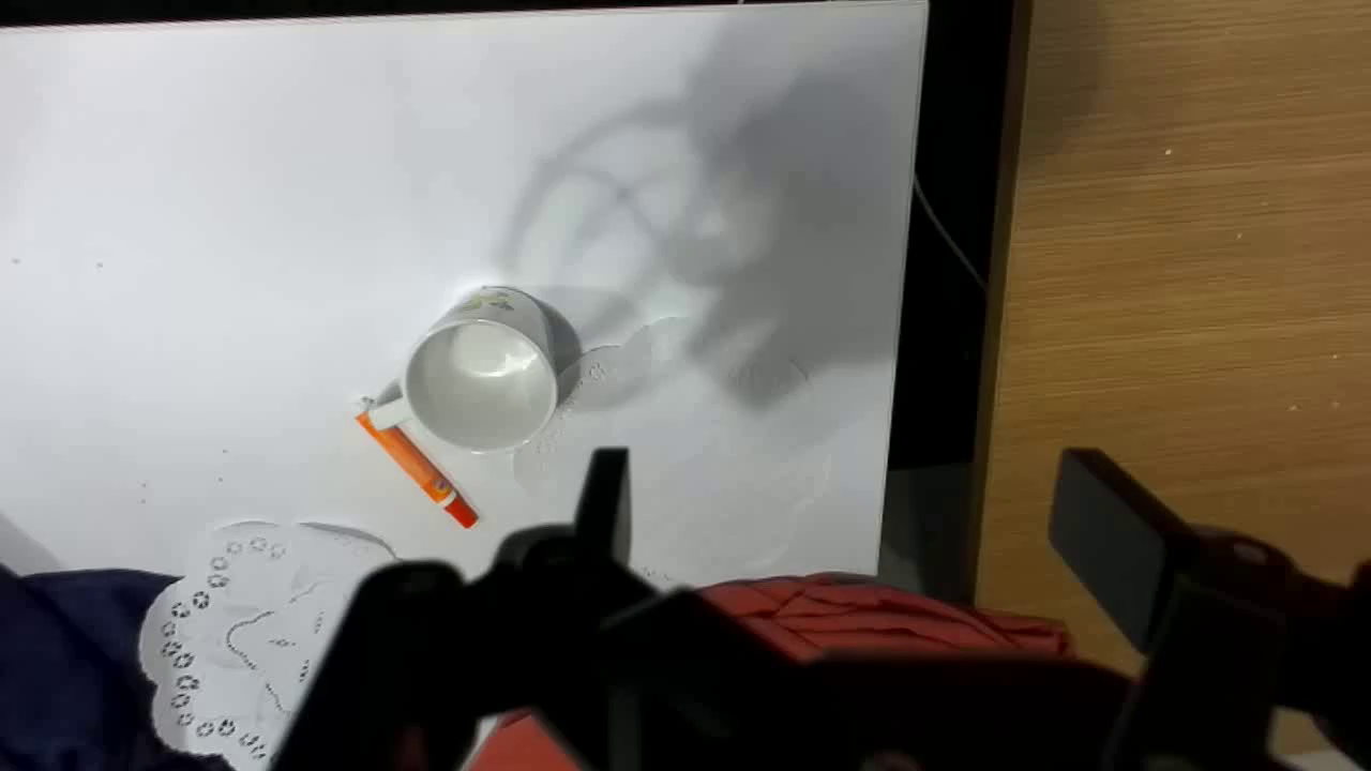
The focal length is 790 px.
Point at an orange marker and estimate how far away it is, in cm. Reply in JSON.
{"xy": [392, 440], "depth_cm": 59.2}
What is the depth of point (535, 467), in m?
0.626
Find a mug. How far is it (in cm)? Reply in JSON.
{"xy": [478, 381], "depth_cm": 56.4}
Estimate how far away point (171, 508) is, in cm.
60.2
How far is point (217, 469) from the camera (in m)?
0.592
